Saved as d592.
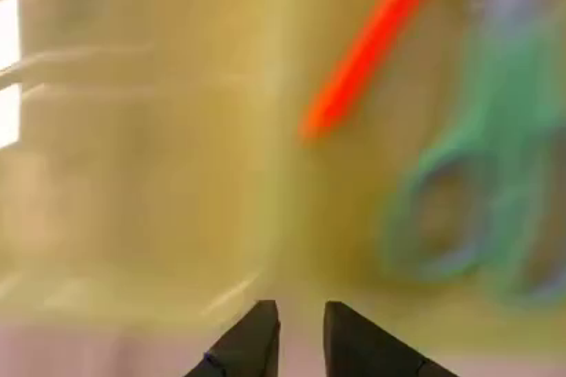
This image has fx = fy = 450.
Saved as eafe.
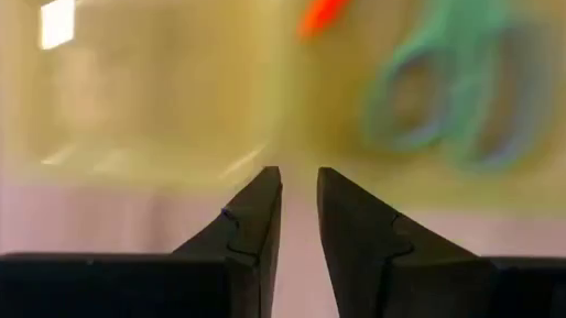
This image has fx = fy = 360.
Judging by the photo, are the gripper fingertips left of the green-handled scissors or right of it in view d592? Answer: left
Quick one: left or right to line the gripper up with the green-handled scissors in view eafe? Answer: right
